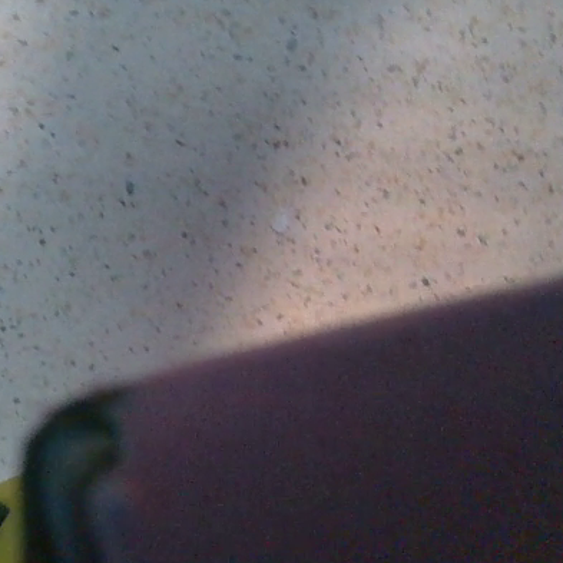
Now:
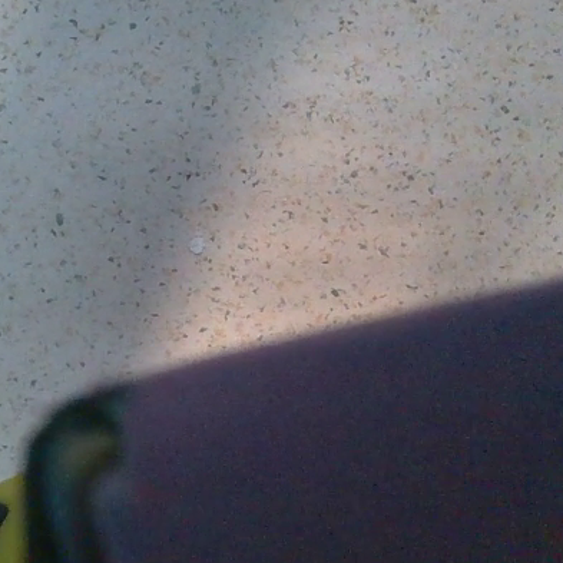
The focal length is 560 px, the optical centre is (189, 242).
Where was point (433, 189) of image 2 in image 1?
[544, 172]
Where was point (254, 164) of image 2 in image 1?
[349, 134]
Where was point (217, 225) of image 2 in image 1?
[303, 202]
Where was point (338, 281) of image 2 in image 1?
[431, 270]
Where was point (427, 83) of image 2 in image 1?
[551, 50]
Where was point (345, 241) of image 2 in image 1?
[443, 226]
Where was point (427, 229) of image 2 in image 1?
[533, 217]
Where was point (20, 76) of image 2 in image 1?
[93, 21]
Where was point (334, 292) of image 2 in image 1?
[425, 282]
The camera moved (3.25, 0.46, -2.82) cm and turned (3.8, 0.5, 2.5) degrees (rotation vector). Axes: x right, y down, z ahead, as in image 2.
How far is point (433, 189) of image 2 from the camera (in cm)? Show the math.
In image 1: (544, 172)
Lens distortion: small
Corrected for the turn = (544, 172) rotated by (-3.8, -0.5, -2.5) degrees = (532, 195)
Disparity in x = 532 - 433 = 99 px
Pixels from centre = 532 - 189 = 343 px
Depth = (focal length * move right - pixels from centre * move ahead) / disparity = (560 * 3.25 - 343 * (-2.82)) / 99 = (1820 - (-967.26)) / 99 = 2787.26 / 99 = 28.2 cm
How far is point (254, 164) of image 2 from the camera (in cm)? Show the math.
In image 1: (349, 134)
Lens distortion: small
Corrected for the turn = (349, 134) rotated by (-3.8, -0.5, -2.5) degrees = (338, 166)
Disparity in x = 338 - 254 = 84 px
Pixels from centre = 338 - 189 = 149 px
Depth = (focal length * move right - pixels from centre * move ahead) / disparity = (560 * 3.25 - 149 * (-2.82)) / 84 = (1820 - (-420.18)) / 84 = 2240.18 / 84 = 26.7 cm
